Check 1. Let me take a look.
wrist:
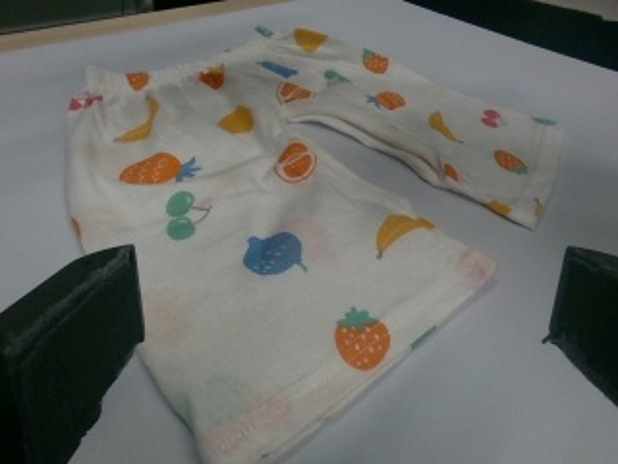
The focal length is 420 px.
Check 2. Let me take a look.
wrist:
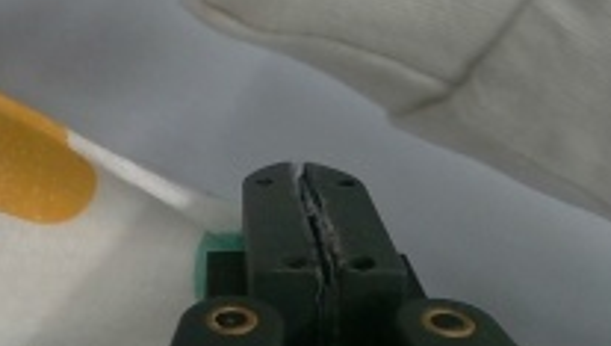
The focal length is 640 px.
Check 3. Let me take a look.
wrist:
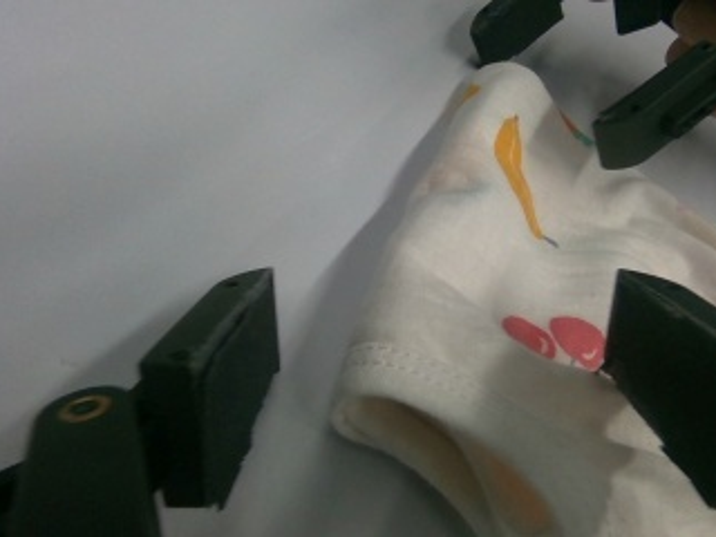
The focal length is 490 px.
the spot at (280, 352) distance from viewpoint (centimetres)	10.9
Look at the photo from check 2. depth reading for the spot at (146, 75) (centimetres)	16.6
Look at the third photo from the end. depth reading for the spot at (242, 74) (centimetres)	32.1
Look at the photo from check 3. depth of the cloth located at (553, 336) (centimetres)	9.6
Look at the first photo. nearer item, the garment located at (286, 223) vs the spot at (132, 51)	garment located at (286, 223)
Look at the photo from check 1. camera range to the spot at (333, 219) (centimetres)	22.4
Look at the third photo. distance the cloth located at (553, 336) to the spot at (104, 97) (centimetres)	12.1
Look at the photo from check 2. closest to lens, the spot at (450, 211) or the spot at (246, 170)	spot at (246, 170)
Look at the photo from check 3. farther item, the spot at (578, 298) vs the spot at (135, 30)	spot at (135, 30)
